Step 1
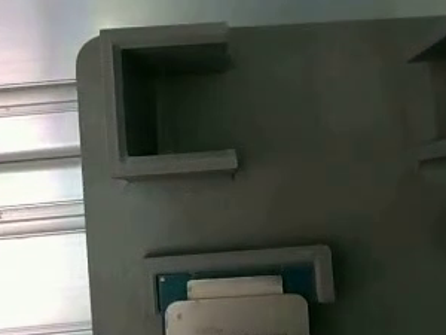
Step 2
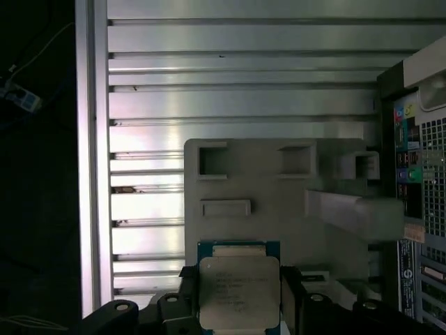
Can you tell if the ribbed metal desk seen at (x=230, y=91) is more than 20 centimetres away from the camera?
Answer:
yes
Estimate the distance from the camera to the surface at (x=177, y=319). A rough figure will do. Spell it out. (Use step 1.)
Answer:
seventeen centimetres
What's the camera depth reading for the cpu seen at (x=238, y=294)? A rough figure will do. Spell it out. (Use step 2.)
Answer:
fourteen centimetres
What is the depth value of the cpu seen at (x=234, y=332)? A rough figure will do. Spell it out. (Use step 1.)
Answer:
seventeen centimetres
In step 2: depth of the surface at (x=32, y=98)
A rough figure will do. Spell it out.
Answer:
one hundred ten centimetres
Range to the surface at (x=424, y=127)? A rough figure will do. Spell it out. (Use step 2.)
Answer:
twenty-seven centimetres
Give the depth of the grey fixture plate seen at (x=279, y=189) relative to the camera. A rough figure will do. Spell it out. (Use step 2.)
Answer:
thirty-two centimetres
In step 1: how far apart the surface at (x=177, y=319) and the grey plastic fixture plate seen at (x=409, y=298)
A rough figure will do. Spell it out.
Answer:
eight centimetres
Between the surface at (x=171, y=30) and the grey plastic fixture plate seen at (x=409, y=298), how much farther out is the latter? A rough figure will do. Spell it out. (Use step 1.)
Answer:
four centimetres
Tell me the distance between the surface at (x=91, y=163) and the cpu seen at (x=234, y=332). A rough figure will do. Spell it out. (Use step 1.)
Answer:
seven centimetres
